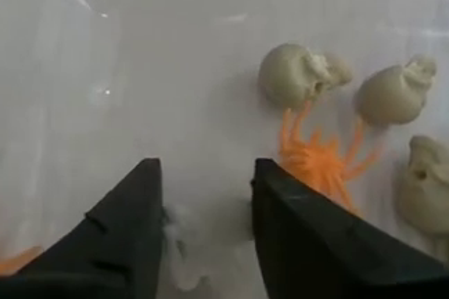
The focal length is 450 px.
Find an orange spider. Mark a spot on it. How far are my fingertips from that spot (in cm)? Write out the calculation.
Where the fingertips would meet: at (219, 187), depth: about 10.9 cm
Orange spider: at (313, 162), depth: about 11.0 cm
Forward = object depth - fingertip depth = 11.0 - 10.9 = 0.1 cm
Right of the fingertips: about 2.3 cm
Down from the fingertips: about -0.6 cm
Total distance = sqrt(forward^2 + right^2 + down^2) = sqrt(0.1^2 + 2.3^2 + (-0.6)^2) = 2.4 cm
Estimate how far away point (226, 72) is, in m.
0.118
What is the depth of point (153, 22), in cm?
12.2
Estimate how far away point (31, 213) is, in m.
0.100
